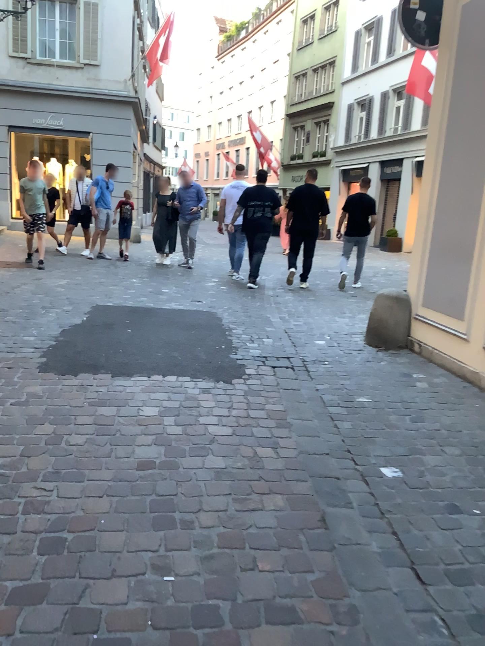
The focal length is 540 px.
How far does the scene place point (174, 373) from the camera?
3.67 m

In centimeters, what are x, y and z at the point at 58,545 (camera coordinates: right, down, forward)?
(-62, 77, 182)

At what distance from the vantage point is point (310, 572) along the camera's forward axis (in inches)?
70.7

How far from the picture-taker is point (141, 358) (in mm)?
3914

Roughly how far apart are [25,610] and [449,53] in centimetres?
428

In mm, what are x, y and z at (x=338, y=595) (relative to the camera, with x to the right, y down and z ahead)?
(306, 883, 1704)

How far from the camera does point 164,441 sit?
2652 millimetres

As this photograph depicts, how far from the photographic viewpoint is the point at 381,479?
246 centimetres

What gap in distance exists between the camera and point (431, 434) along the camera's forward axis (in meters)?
2.94

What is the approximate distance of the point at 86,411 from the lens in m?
2.93

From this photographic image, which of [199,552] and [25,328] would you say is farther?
[25,328]

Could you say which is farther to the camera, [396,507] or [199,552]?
[396,507]

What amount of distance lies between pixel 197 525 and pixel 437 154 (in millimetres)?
3390

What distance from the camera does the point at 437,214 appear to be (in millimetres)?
4195

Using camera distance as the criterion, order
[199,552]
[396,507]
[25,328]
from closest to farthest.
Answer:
[199,552] < [396,507] < [25,328]

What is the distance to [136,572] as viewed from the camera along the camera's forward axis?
1.72 metres

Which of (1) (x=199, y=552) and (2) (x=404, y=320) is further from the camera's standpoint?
(2) (x=404, y=320)

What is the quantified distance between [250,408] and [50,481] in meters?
1.29

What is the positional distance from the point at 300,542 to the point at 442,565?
493 millimetres

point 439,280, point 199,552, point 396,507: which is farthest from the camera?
point 439,280

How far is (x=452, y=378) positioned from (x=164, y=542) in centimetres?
268

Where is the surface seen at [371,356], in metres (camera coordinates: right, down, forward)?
(1.05, 0.32, 4.36)

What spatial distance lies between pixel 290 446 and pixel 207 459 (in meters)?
0.46
